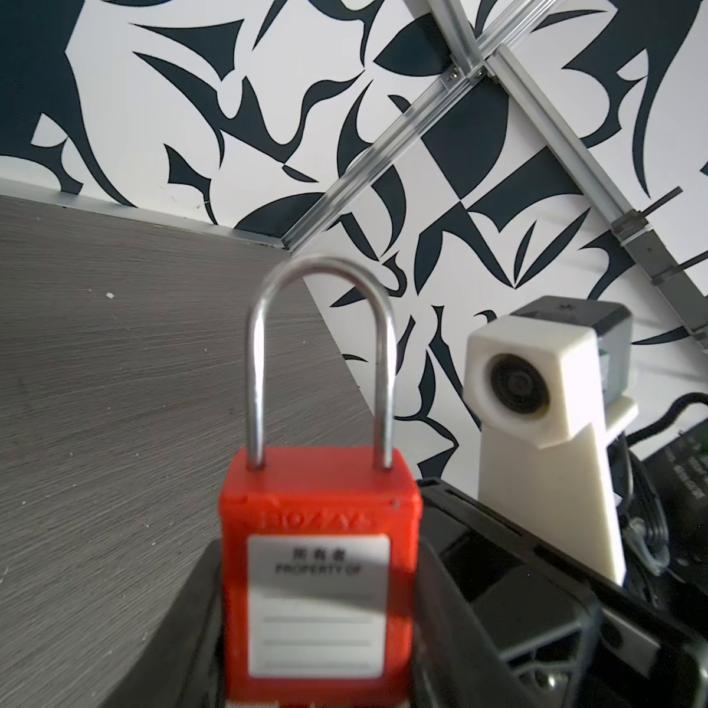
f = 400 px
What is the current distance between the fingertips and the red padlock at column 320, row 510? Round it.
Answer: 3 centimeters
